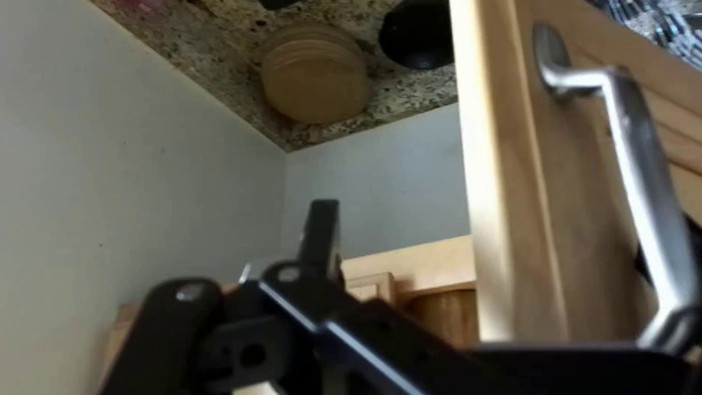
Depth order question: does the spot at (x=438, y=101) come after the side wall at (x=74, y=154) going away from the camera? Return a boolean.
True
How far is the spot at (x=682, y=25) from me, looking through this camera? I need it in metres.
Maybe 0.601 metres.
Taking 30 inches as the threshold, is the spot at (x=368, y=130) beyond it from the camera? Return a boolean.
True
